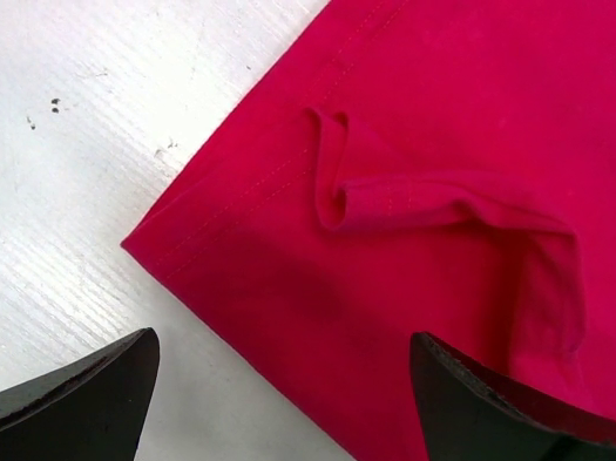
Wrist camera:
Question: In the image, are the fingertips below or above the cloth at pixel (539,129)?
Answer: below

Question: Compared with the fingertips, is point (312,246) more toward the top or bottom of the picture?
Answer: top

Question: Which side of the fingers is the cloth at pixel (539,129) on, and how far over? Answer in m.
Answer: right: 0.100

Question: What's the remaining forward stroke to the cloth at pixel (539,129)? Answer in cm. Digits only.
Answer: 8.5

